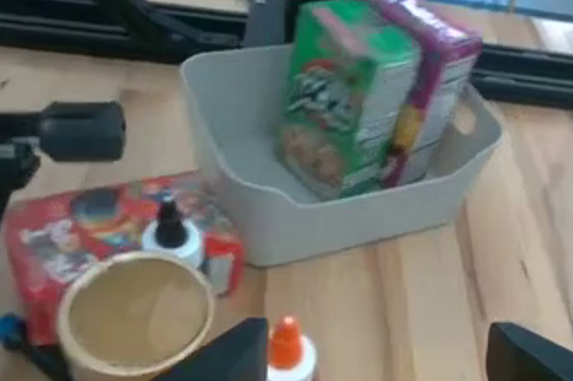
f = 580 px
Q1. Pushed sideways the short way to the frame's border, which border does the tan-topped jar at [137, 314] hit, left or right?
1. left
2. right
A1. 1.

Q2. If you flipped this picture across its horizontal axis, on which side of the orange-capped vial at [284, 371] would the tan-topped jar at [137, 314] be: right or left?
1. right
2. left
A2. 2.

